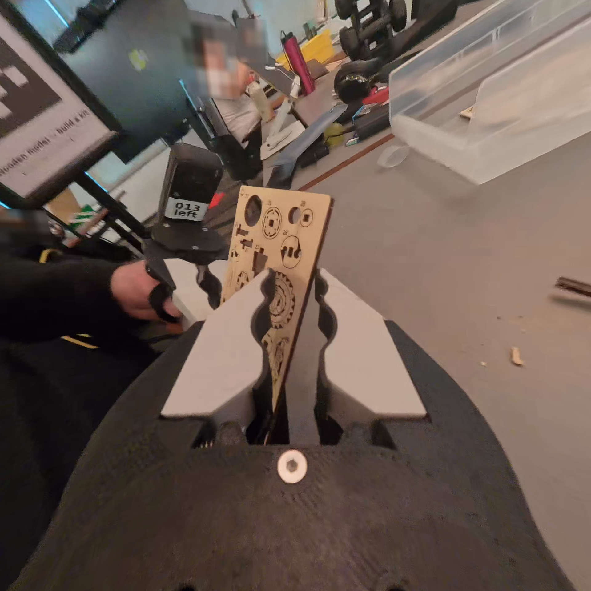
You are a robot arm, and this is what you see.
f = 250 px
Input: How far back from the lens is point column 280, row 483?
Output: about 1.9in
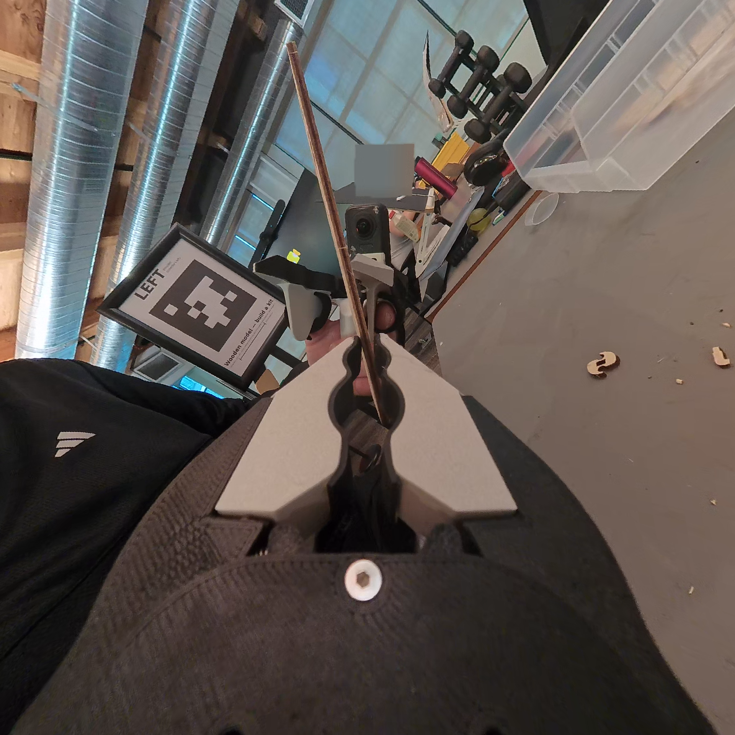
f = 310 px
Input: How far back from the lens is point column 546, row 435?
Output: about 8.6in
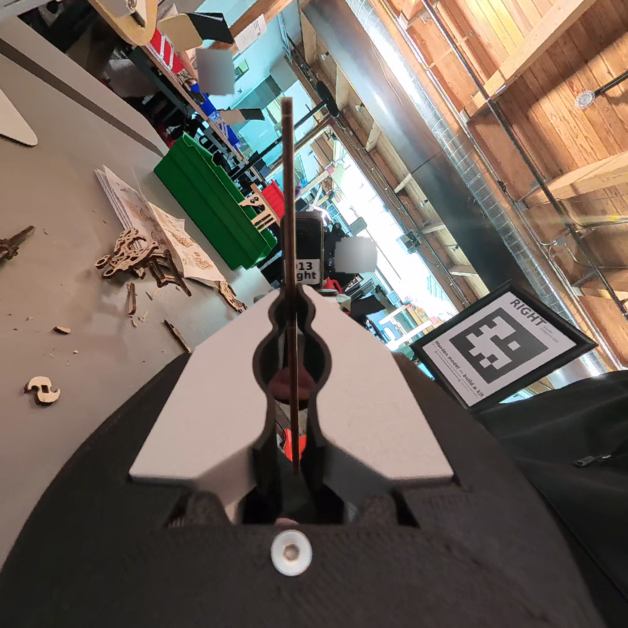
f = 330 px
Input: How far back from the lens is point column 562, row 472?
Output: about 10.9in
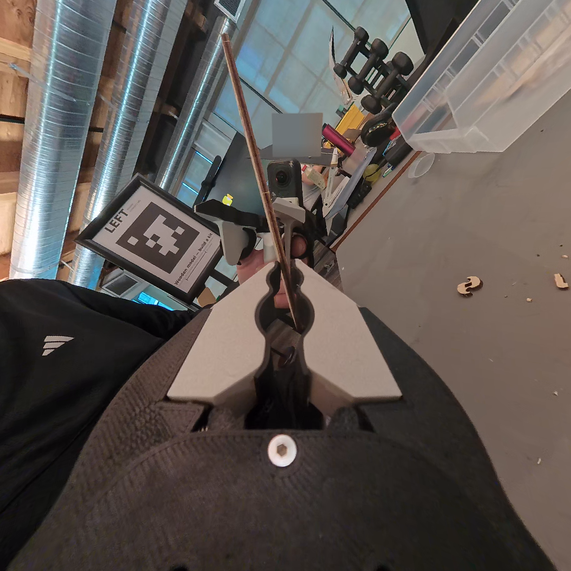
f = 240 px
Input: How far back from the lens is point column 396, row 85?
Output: about 35.5in
